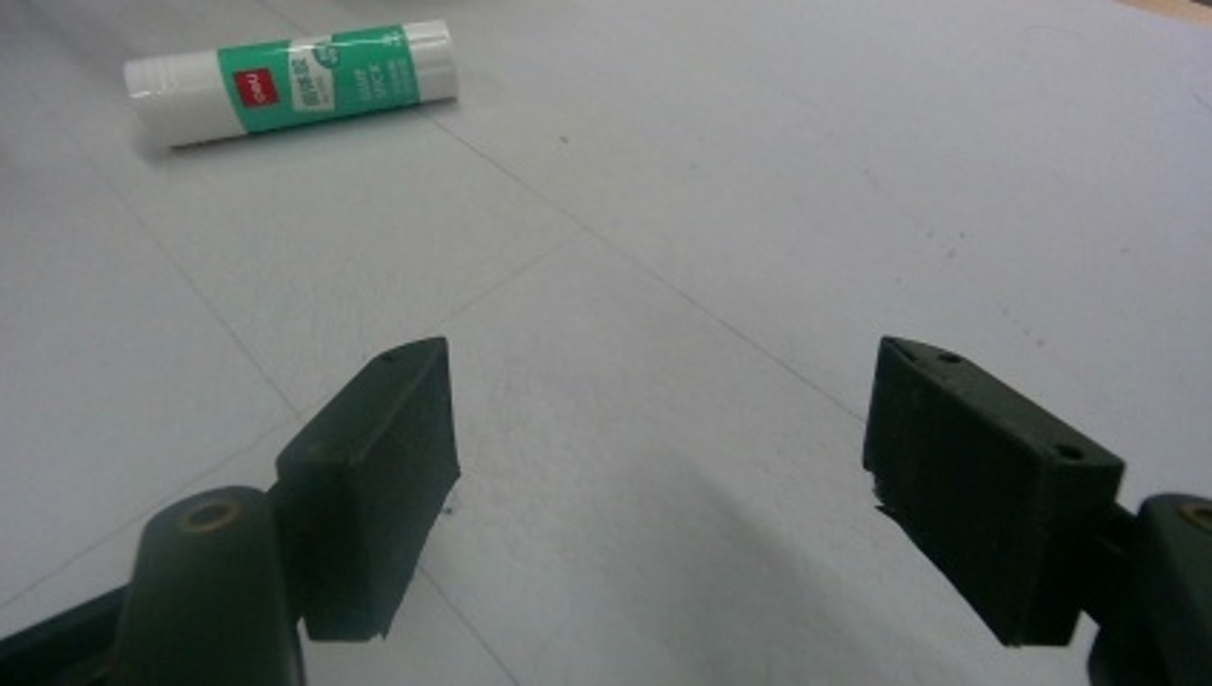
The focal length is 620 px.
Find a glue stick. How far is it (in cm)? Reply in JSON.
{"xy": [230, 92], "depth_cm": 19.0}
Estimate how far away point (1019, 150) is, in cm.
22.0
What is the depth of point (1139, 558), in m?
0.062
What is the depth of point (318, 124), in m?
0.210
